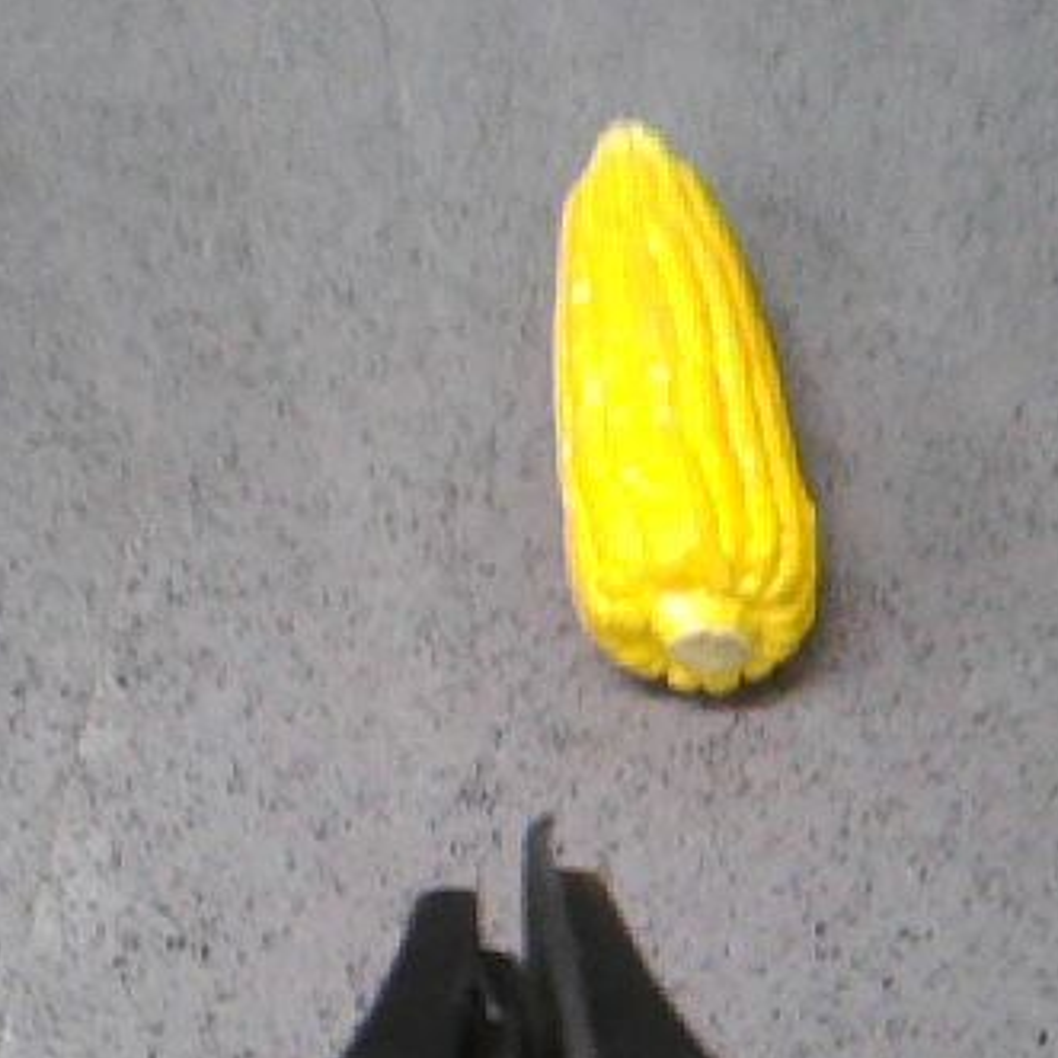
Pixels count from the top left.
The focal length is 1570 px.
Q1. The corn less wide than 20 millimeters? Yes or no?
A1. no

Q2. I want to know how far the corn is from the camera. In millimeters, please.
A2. ~305 millimeters

